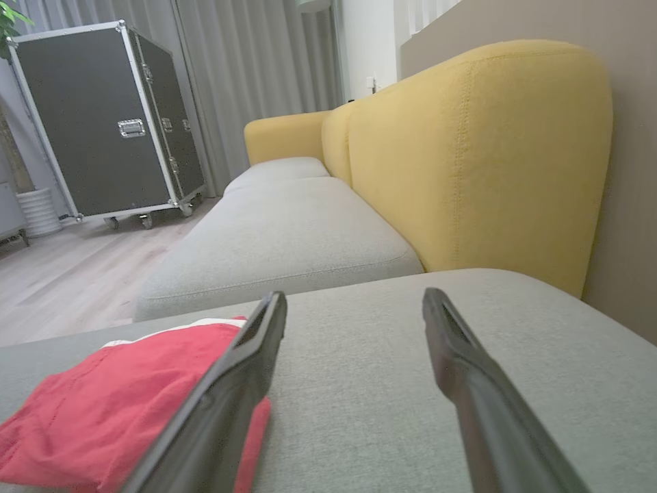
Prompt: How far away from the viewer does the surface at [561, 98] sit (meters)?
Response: It's 0.518m away.

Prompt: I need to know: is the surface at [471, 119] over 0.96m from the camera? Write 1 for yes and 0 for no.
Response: 0

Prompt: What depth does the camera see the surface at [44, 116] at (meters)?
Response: The depth is 2.270m.

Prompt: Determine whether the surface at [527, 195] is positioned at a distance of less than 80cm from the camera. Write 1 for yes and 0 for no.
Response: 1

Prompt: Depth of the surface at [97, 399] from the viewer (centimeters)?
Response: Roughly 21.8cm from the viewpoint.

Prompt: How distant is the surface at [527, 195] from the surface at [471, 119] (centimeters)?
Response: About 16.1cm.

